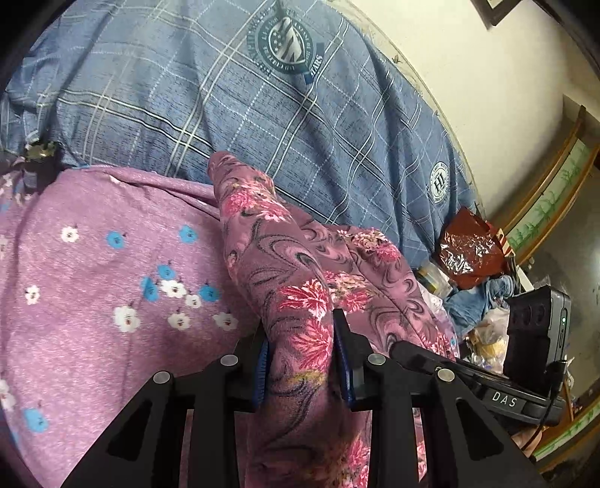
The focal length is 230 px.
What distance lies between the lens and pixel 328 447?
6.8 centimetres

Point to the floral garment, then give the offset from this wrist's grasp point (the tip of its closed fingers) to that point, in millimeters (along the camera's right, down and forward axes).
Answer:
(300, 270), offset (-1, -28, -26)

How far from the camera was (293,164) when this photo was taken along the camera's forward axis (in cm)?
28.0

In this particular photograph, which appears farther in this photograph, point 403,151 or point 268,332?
point 403,151

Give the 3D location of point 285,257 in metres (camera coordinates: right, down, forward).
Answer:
(-0.008, 0.001, 0.109)

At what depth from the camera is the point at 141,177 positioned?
190 mm

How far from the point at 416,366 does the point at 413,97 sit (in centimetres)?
43.9

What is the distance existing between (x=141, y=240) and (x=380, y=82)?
15.68 inches

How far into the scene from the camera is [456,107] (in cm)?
61.8

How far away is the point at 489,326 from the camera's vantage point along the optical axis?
71.7cm

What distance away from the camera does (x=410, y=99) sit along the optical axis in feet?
1.036

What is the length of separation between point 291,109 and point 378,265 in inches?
8.33

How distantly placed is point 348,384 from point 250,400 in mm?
33

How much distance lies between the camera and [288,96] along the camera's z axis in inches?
9.20

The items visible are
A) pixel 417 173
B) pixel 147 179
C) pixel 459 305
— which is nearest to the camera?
pixel 147 179

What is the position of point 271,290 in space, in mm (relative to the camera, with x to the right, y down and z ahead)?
(-13, 15, 99)

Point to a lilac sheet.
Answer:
(93, 285)

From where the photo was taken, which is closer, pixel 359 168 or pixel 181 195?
pixel 181 195

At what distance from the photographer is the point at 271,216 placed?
0.131 metres
